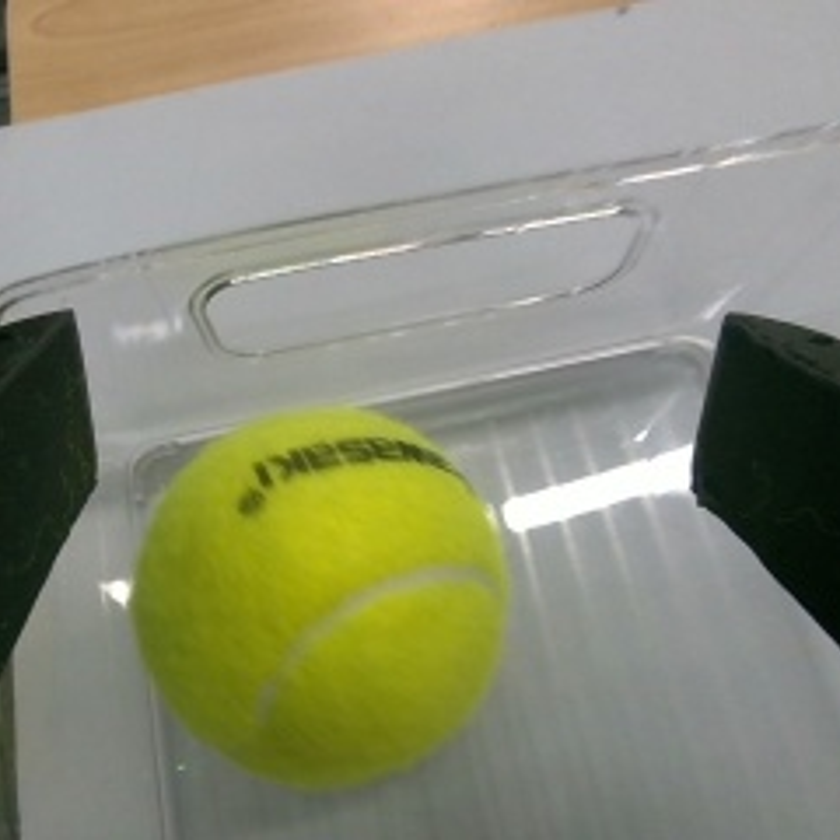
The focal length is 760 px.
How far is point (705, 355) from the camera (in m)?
0.193
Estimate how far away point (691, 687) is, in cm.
16.4
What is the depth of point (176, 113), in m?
0.232
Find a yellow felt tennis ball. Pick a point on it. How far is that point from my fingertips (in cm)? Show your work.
Where the fingertips would meet: at (379, 387), depth ≈ 10.8 cm
Yellow felt tennis ball: at (323, 593), depth ≈ 11.6 cm
Ahead = object depth − fingertip depth = 11.6 − 10.8 = 0.8 cm
Right of the fingertips ≈ -0.8 cm
Down from the fingertips ≈ 3.1 cm
Distance = √(ahead² + right² + down²) = √(0.8² + (-0.8)² + 3.1²) = 3.3 cm
